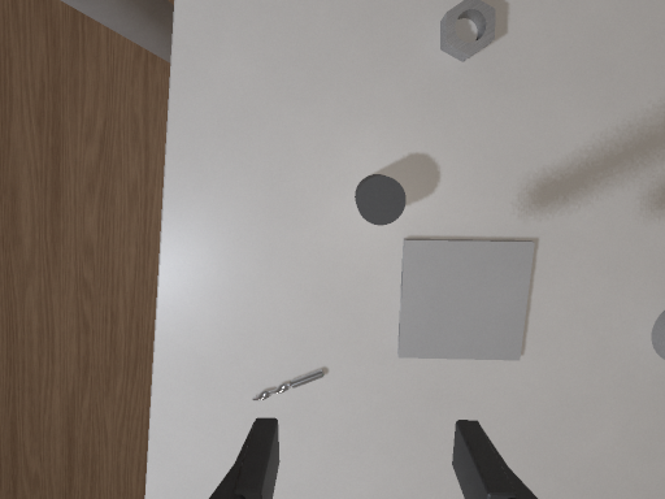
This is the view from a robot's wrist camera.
Of the nut @ (478, 18) and the tile @ (464, 298), nearest the camera position is the nut.
Of the spot at pixel (1, 339) and the cylinder @ (379, 199), nearest the camera position is the cylinder @ (379, 199).
Of the spot at pixel (363, 122) and the spot at pixel (105, 490), nearest the camera position is the spot at pixel (363, 122).
Of the spot at pixel (139, 148) and the spot at pixel (437, 209), nearest the camera position is the spot at pixel (437, 209).
Of the spot at pixel (55, 218) and the spot at pixel (620, 178), nearest the camera position is the spot at pixel (620, 178).
Measured point to point, the tile @ (464, 298) and the cylinder @ (379, 199) are 113mm apart.
